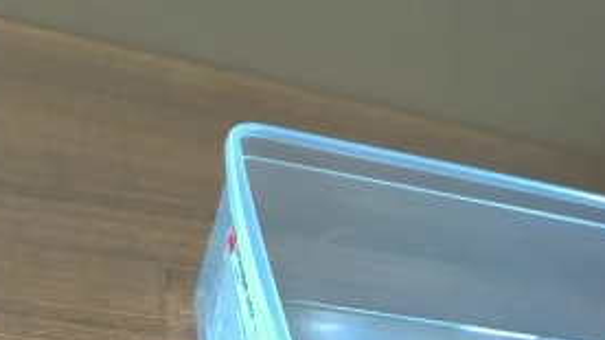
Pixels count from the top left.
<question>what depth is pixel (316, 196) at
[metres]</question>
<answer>0.360 metres</answer>
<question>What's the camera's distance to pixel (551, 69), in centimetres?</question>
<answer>70.5 centimetres</answer>
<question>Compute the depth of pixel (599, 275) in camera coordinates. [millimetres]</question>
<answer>430 millimetres</answer>
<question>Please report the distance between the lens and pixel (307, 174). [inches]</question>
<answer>13.8 inches</answer>
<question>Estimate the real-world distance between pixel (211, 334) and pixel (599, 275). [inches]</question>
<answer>9.4 inches</answer>
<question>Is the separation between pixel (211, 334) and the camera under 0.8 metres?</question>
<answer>Yes</answer>
